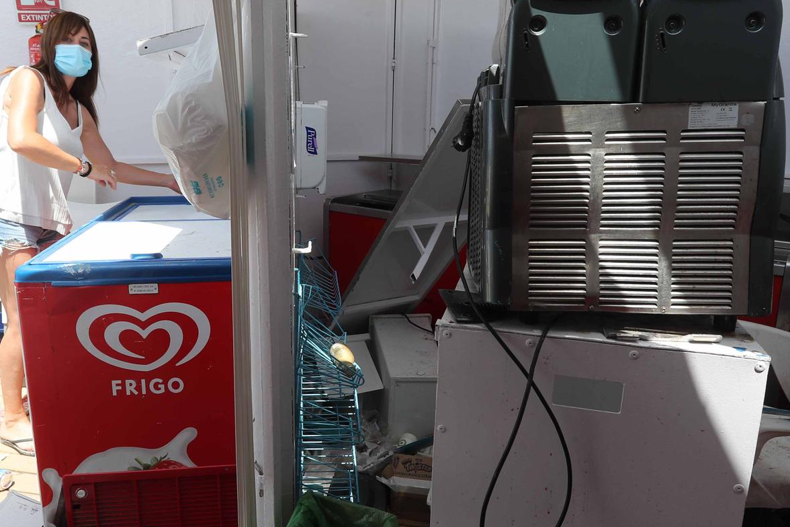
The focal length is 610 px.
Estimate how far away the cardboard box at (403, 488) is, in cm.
208.2
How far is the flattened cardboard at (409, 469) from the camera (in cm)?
212.9
